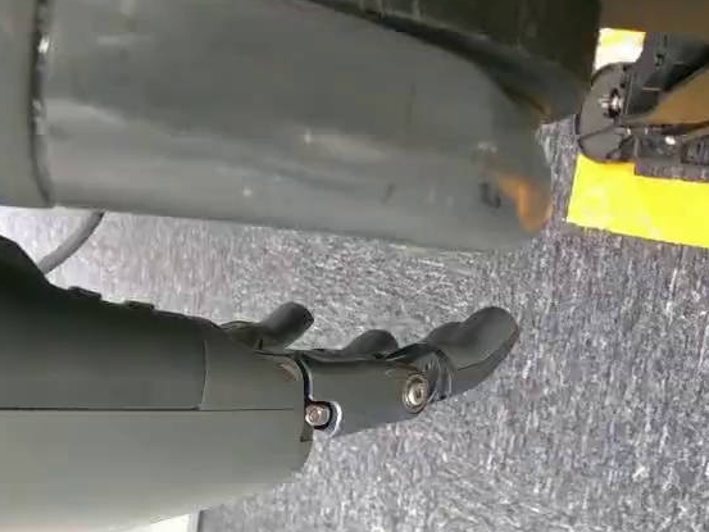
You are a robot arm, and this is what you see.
- the surface at (567, 294) ↔ the surface at (612, 98) distance: 9.2 inches.
- the surface at (567, 294) distance from viewpoint: 26.3 inches.
- dist the surface at (610, 78) to the surface at (316, 505): 31.3 inches.
- foreground pick, the surface at (614, 95) vs the surface at (540, 409): The surface at (614, 95).
- estimated 3D distance, the surface at (601, 276) to the surface at (540, 409): 7.3 inches.
- depth reading for the surface at (612, 98): 22.0 inches.
- the surface at (610, 78) camera depth: 23.6 inches.
